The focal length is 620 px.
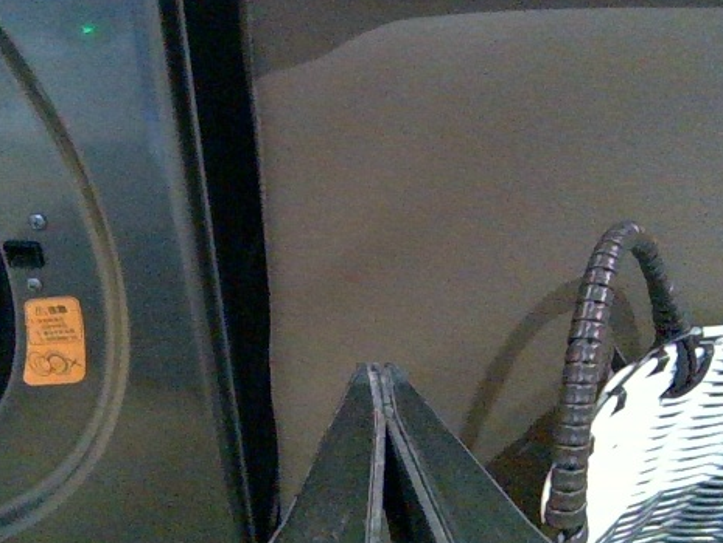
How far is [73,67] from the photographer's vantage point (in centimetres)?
24.3

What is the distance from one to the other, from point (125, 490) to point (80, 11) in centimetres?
27.8

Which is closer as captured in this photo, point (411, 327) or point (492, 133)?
point (492, 133)

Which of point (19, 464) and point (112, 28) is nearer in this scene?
point (112, 28)

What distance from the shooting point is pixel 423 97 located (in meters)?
0.269

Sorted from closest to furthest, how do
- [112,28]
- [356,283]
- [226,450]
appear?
[112,28], [356,283], [226,450]

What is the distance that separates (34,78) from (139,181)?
0.199 feet

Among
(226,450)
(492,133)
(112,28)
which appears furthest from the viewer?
(226,450)

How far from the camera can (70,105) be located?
25.2 centimetres

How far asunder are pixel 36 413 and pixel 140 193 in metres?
0.163

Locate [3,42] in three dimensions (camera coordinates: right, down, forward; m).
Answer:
(-0.148, -0.095, 0.240)

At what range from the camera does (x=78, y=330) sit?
0.315 metres

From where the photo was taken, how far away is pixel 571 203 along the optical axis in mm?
294

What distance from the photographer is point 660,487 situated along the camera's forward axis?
34.5cm

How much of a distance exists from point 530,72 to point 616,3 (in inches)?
1.59

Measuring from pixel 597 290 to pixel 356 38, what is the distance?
0.139 m

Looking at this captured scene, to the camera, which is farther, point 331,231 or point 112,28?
point 331,231

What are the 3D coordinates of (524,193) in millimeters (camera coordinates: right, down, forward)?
(75, -36, 292)

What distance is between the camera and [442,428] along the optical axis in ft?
0.272

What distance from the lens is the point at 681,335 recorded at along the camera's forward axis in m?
0.284

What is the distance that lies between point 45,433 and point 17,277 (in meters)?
0.108

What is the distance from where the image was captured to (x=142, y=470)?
1.196 ft

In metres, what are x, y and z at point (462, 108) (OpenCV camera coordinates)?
(0.044, -0.072, 0.272)
